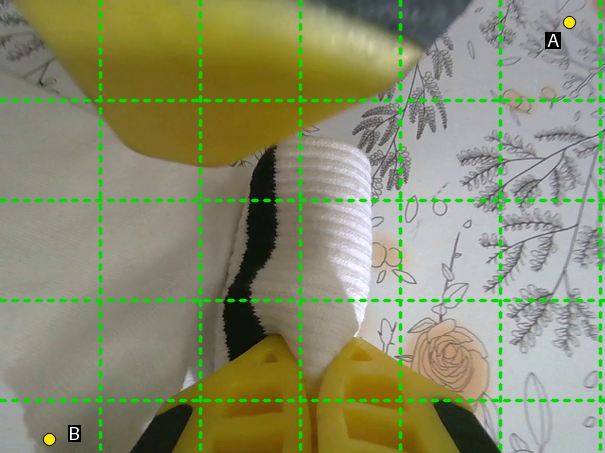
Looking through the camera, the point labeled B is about 9.3 cm away.
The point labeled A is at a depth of 18.5 cm.
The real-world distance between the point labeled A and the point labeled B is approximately 27.1 cm.
